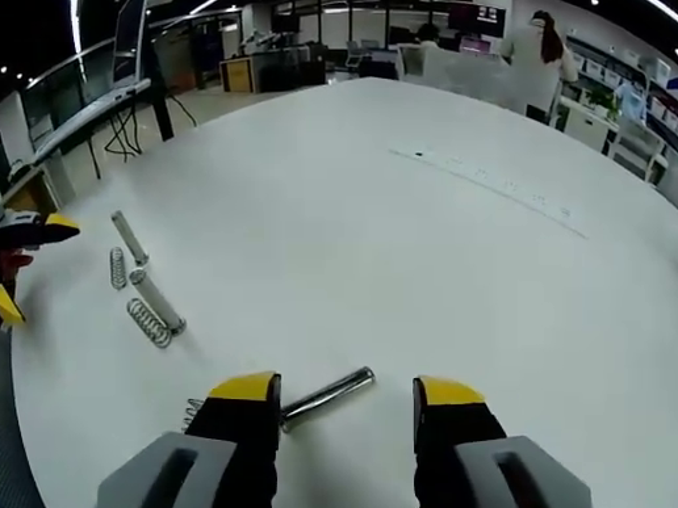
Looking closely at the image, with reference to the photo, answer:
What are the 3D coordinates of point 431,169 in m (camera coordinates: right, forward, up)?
(0.118, 0.330, 0.107)

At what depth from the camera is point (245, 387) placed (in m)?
0.092

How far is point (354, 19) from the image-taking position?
4.321 metres

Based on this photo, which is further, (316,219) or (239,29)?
(239,29)

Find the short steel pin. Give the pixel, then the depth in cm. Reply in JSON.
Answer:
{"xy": [331, 398], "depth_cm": 13.4}

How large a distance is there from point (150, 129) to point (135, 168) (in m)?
3.909

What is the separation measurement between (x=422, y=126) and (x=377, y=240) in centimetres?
33.7

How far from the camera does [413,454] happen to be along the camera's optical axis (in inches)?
4.52

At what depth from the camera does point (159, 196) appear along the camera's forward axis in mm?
309

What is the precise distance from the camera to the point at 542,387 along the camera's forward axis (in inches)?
5.16

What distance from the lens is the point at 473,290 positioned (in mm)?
193

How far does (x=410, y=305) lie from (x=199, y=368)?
14.9 centimetres

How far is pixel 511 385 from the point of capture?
13.7 cm

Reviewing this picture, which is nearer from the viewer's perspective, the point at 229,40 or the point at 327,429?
the point at 327,429

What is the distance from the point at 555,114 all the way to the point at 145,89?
2.516m

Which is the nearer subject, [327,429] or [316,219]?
[327,429]

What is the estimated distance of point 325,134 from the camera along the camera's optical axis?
16.56 inches

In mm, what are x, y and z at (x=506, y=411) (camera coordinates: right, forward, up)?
(100, 125, -94)
